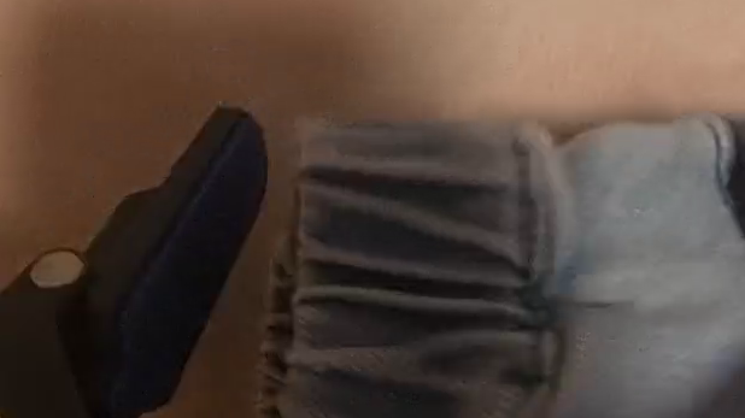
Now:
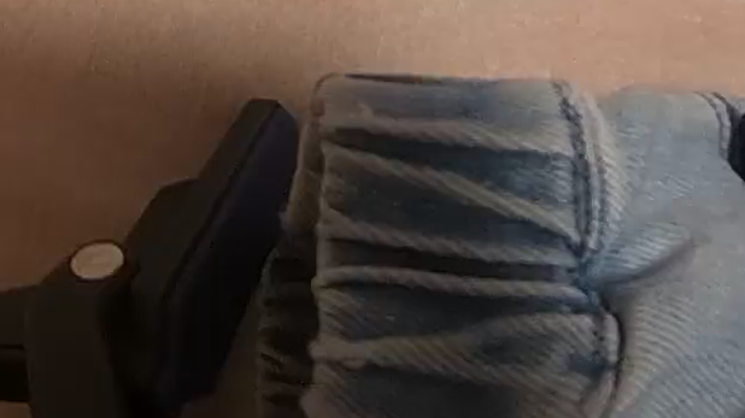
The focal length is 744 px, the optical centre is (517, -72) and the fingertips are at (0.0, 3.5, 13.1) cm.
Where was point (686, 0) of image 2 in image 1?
[672, 60]
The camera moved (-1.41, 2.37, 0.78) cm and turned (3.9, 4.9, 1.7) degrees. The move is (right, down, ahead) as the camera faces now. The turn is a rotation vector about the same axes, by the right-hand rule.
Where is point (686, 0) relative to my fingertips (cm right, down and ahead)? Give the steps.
Match in image 1: (672, 60)
Lens distortion: small
Without the rotation = (672, 60) rotated by (-3.9, -4.9, -1.7) degrees = (613, 107)
Shift in y = 107 - 0 = 107 px
Pixels from centre = 107 - (-72) = 179 px
Depth = (focal length * move down - pixels from centre * move ahead) / shift = (744 * 2.37 - 179 * 0.78) / 107 = (1763.28 - 139.62) / 107 = 1623.66 / 107 = 15.2 cm
Right of the camera = (x - centre x) * depth / focal length = (686 - 517) * 15.2 / 744 = 3.5 cm
Down from the camera = (y - centre y) * depth / focal length = (0 - (-72)) * 15.2 / 744 = 1.5 cm
From the fingertips = (right, down, depth) - fingertips = (3.5, 1.5, 15.2) - (0.0, 3.5, 13.1) = (3.5, -2.0, 2.1) cm
Between the fingers? no
